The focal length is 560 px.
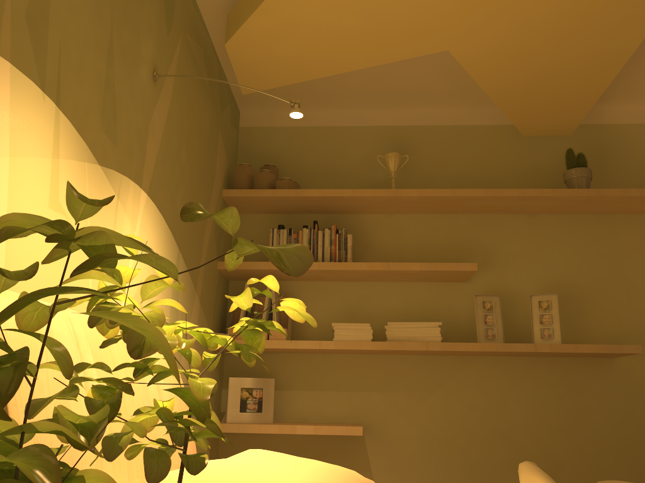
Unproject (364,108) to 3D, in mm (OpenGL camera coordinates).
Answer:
(254, 808, -3388)

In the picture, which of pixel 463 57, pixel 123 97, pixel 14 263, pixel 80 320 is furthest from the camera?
pixel 463 57

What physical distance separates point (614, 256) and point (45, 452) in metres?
3.29

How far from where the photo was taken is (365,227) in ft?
10.6

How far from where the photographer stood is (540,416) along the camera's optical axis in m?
2.89

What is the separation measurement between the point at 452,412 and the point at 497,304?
2.02ft

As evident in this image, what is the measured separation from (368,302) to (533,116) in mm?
1322

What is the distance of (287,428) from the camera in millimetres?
2657

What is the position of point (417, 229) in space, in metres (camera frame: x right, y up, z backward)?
(0.55, 0.07, -3.20)

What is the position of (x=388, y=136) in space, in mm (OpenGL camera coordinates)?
(400, 635, -3364)

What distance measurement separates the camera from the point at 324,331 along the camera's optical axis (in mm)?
3069

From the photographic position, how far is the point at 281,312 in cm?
306

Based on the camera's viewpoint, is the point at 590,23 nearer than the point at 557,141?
Yes

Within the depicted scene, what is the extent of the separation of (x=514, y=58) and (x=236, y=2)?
1253mm

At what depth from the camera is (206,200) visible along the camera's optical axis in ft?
8.77

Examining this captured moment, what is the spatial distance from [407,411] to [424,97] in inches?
69.7

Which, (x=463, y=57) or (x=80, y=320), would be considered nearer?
(x=80, y=320)

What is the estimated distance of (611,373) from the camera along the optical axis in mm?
2932

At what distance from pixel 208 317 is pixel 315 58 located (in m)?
1.31

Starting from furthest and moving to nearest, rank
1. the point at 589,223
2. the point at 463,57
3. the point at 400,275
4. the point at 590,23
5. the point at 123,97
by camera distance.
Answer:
the point at 589,223, the point at 400,275, the point at 463,57, the point at 590,23, the point at 123,97

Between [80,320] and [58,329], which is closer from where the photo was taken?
[58,329]

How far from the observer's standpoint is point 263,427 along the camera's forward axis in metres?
2.66

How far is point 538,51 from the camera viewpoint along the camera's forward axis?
2392 mm
